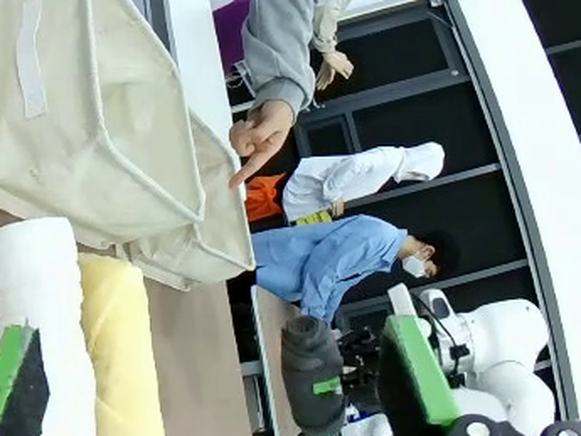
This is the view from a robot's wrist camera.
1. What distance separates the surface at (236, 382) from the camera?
The surface at (236, 382) has a depth from the camera of 47.4 inches.
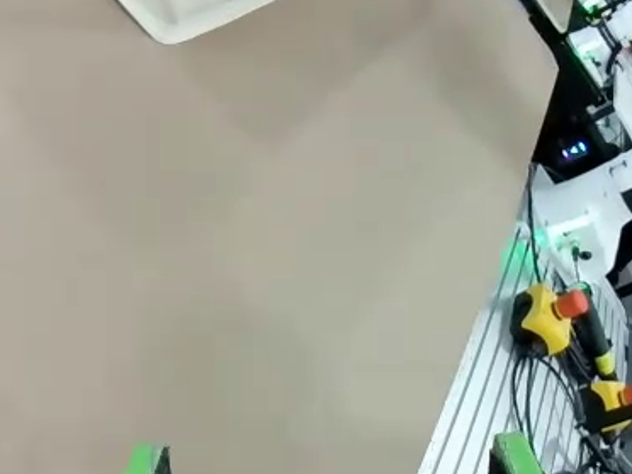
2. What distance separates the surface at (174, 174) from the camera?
The surface at (174, 174) has a depth from the camera of 14.1 inches.
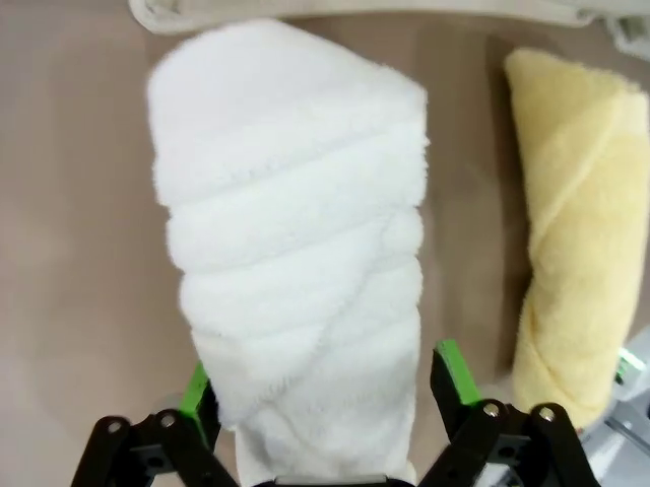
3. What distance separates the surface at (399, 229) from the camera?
The surface at (399, 229) has a depth from the camera of 3.8 inches.
